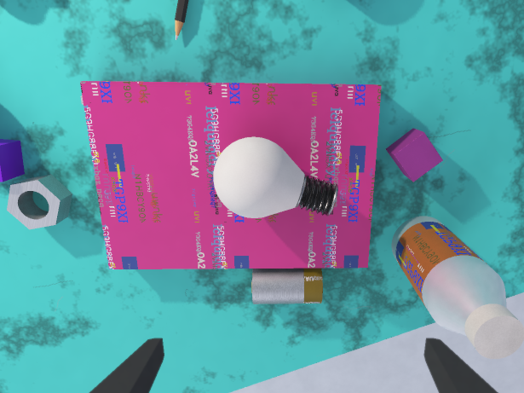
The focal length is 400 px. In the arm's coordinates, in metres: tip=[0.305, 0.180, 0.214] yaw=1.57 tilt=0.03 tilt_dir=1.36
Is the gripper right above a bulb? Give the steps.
Bulb: pixel (267, 181)
Going straight down, the gripper lands at: (287, 185)
Error right in the picture ≈ -0.013 m
Error up in the picture ≈ 0.005 m
Picture right, in the arm's axes = (cos(yaw), sin(yaw)) = (cos(1.57), sin(1.57)) = (0.001, 1.000)
Picture up, in the arm's axes = (-sin(yaw), cos(yaw)) = (-1.000, 0.001)
Move = error right · picture right + error up · picture up = -0.013 · (0.001, 1.000) + 0.005 · (-1.000, 0.001) = (-0.005, -0.013) m
Target = tip + move = (0.305, 0.180) + (-0.005, -0.013) = (0.300, 0.167) m
Distance to move = √((-0.005)² + (-0.013)²) = 0.014 m
Lined up (within 0.02 m)? 0.014 < 0.02, so yes
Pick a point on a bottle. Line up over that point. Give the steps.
Bottle: pixel (457, 286)
Going straight down, the gripper lands at: (287, 185)
Error right in the picture ≈ 0.109 m
Error up in the picture ≈ -0.058 m
Picture right, in the arm's axes = (cos(yaw), sin(yaw)) = (cos(1.57), sin(1.57)) = (0.001, 1.000)
Picture up, in the arm's axes = (-sin(yaw), cos(yaw)) = (-1.000, 0.001)
Move = error right · picture right + error up · picture up = 0.109 · (0.001, 1.000) + (-0.058) · (-1.000, 0.001) = (0.058, 0.109) m
Target = tip + move = (0.305, 0.180) + (0.058, 0.109) = (0.363, 0.289) m
Distance to move = √(0.058² + 0.109²) = 0.123 m
Lined up to begin with (within 0.02 m)? 0.123 ≥ 0.02, so no
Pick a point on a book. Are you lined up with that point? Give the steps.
Book: pixel (181, 148)
Going straight down, the gripper lands at: (287, 185)
Error right in the picture ≈ -0.081 m
Error up in the picture ≈ 0.017 m
Picture right, in the arm's axes = (cos(yaw), sin(yaw)) = (cos(1.57), sin(1.57)) = (0.001, 1.000)
Picture up, in the arm's axes = (-sin(yaw), cos(yaw)) = (-1.000, 0.001)
Move = error right · picture right + error up · picture up = -0.081 · (0.001, 1.000) + 0.017 · (-1.000, 0.001) = (-0.017, -0.081) m
Target = tip + move = (0.305, 0.180) + (-0.017, -0.081) = (0.288, 0.099) m
Distance to move = √((-0.017)² + (-0.081)²) = 0.083 m
Lined up (within 0.02 m)? 0.083 ≥ 0.02, so no
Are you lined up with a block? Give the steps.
Block: pixel (414, 154)
Going straight down, the gripper lands at: (287, 185)
Error right in the picture ≈ 0.100 m
Error up in the picture ≈ 0.013 m
Picture right, in the arm's axes = (cos(yaw), sin(yaw)) = (cos(1.57), sin(1.57)) = (0.001, 1.000)
Picture up, in the arm's axes = (-sin(yaw), cos(yaw)) = (-1.000, 0.001)
Move = error right · picture right + error up · picture up = 0.100 · (0.001, 1.000) + 0.013 · (-1.000, 0.001) = (-0.013, 0.100) m
Target = tip + move = (0.305, 0.180) + (-0.013, 0.100) = (0.292, 0.280) m
Distance to move = √((-0.013)² + 0.100²) = 0.101 m
Lined up (within 0.02 m)? 0.101 ≥ 0.02, so no
